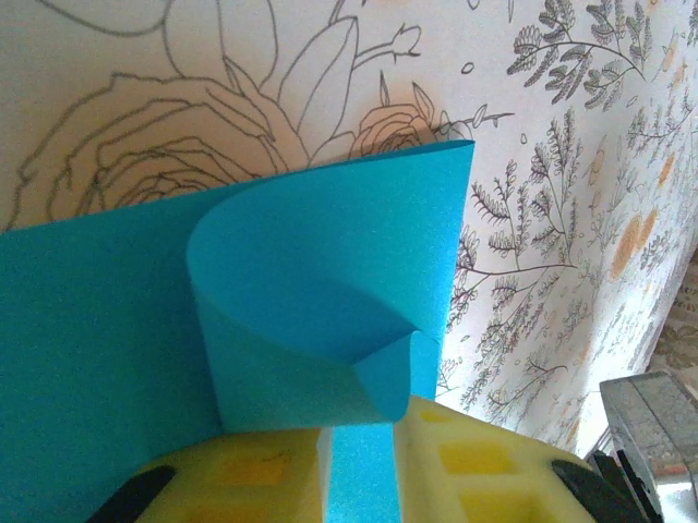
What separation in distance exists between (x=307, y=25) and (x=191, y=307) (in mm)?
43

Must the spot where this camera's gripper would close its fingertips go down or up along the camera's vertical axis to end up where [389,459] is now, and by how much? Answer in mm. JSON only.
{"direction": "down", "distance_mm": 18}

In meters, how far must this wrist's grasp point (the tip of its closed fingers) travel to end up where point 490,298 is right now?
0.063

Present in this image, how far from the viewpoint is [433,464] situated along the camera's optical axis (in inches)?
2.47

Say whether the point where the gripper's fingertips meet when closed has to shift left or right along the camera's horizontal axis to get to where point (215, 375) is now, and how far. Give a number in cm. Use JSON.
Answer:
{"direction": "left", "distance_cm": 2.3}

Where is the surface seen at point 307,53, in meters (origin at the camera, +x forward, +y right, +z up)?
(0.062, -0.007, 0.030)

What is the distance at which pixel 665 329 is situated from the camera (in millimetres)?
591

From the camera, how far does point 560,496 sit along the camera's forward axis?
0.179ft

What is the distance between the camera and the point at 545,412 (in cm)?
24.2

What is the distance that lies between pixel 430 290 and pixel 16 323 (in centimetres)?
7.7

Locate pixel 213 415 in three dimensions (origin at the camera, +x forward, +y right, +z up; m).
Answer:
(0.069, -0.023, -0.025)

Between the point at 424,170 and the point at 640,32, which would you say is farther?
the point at 640,32

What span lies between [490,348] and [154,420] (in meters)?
0.117

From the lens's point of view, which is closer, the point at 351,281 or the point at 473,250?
the point at 351,281

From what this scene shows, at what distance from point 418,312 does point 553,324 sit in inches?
4.79

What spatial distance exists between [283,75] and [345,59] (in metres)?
0.012

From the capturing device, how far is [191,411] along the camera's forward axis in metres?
0.066

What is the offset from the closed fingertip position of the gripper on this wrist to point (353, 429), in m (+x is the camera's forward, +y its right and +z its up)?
(0.004, -0.002, -0.004)

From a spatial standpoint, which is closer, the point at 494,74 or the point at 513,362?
the point at 494,74

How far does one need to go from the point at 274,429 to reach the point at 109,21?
0.210 ft

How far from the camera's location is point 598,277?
223mm

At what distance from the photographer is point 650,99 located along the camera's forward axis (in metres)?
0.184

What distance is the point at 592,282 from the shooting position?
0.722 feet

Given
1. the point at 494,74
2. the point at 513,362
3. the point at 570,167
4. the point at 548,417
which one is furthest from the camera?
the point at 548,417

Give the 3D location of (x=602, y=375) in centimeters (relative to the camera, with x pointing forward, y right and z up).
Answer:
(33.9, 20.1, -9.1)

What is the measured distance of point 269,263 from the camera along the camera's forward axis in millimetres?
68

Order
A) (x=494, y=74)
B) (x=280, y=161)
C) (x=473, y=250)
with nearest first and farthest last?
(x=280, y=161), (x=494, y=74), (x=473, y=250)
